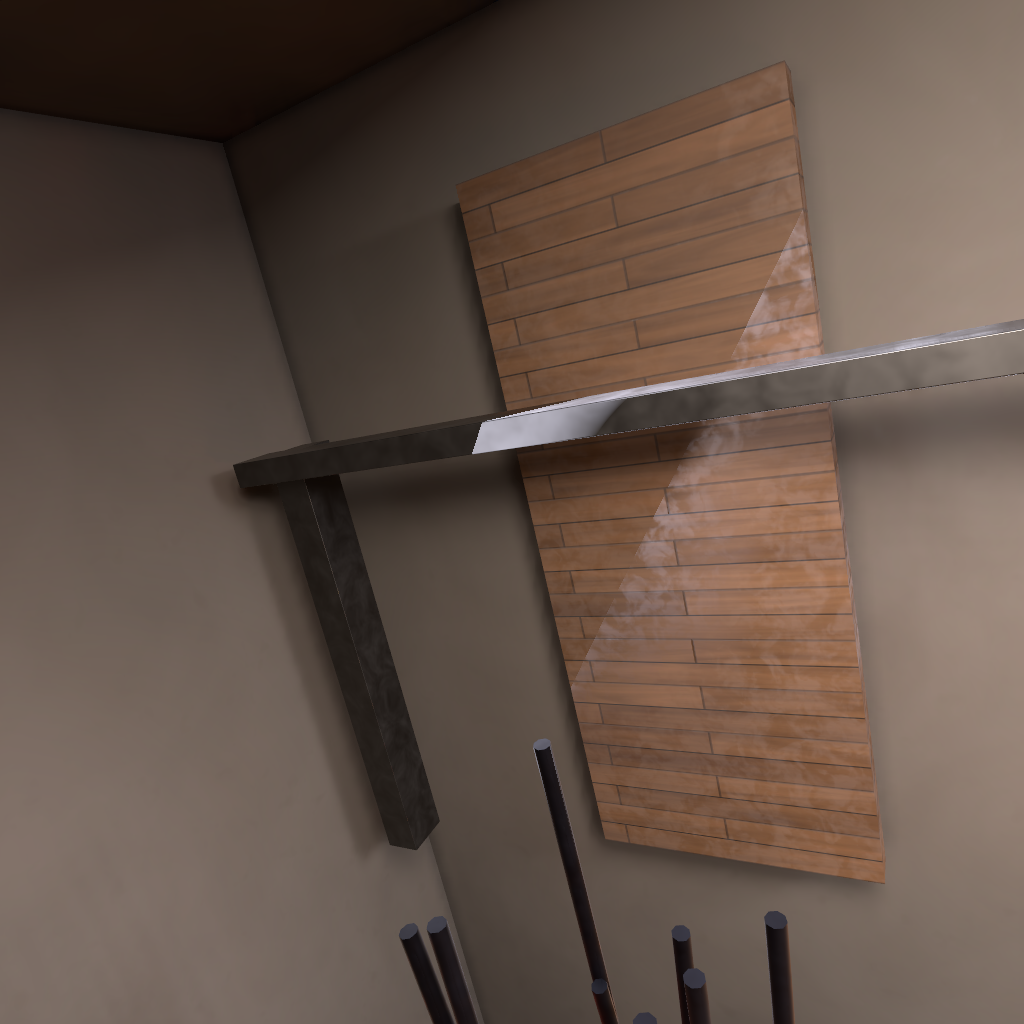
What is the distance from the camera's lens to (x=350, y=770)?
178.2 cm

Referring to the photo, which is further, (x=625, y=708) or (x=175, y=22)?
(x=625, y=708)

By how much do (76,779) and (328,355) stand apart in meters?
0.986

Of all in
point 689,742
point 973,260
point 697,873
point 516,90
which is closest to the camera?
point 973,260

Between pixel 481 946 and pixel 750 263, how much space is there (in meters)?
1.982

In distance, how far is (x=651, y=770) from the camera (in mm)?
1476

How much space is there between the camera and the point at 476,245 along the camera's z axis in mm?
1288

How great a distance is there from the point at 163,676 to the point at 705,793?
1.099 meters

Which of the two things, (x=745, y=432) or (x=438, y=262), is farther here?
(x=438, y=262)

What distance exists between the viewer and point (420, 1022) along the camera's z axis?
6.339ft

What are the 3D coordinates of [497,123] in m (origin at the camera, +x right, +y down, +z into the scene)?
(-0.027, -0.715, 1.302)

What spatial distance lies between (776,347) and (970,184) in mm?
338

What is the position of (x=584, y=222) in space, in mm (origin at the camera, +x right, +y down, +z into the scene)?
(122, -486, 1187)

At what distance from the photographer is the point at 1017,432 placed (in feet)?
3.567

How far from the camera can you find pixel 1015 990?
137.0cm

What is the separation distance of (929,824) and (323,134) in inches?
71.85

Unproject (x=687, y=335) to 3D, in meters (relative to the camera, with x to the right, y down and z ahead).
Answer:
(0.290, -0.292, 1.168)

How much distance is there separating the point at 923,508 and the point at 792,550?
223mm

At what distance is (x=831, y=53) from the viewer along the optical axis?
104.6cm

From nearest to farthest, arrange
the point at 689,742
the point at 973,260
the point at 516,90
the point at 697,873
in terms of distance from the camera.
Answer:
the point at 973,260 < the point at 516,90 < the point at 689,742 < the point at 697,873

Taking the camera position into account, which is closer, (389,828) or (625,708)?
(625,708)

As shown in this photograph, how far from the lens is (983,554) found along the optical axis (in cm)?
116.0

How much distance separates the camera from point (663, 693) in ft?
4.608
